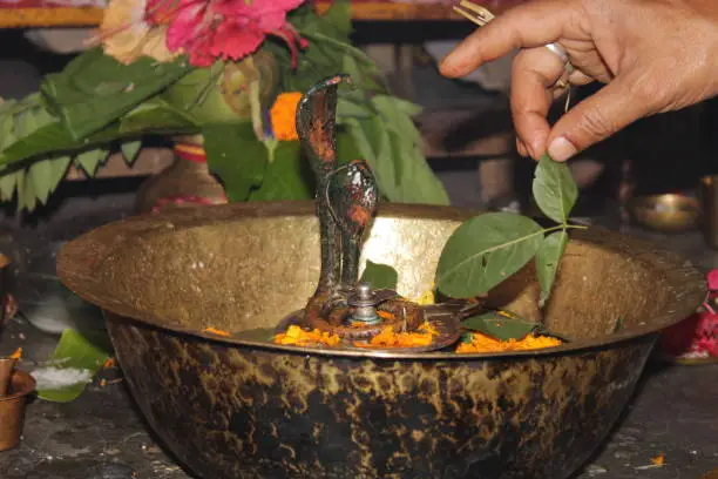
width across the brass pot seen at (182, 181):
2.2 inches
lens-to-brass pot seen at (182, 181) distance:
49.0 inches
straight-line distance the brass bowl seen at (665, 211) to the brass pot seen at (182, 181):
18.2 inches
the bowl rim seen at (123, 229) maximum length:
13.3 inches
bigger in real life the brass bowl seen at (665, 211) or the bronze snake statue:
the bronze snake statue
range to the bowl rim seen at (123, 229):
39.0 inches
